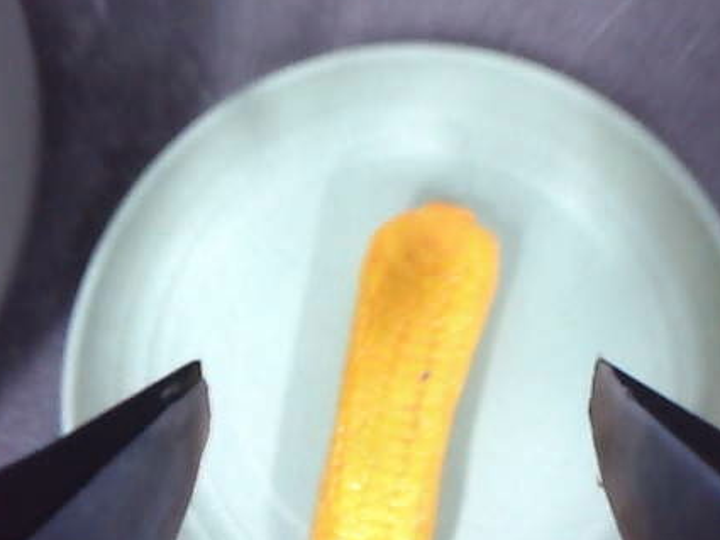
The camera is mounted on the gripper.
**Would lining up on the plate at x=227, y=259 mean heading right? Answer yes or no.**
no

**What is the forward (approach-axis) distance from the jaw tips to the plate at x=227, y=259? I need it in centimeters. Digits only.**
11.1

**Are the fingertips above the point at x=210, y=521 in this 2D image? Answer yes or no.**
yes

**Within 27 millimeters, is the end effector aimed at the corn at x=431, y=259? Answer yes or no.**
yes

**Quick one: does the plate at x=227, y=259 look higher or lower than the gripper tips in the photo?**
higher

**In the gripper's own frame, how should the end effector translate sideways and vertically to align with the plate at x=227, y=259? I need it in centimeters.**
left: 5.6; down: 2.4

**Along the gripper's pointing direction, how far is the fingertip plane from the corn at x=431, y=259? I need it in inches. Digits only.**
3.0

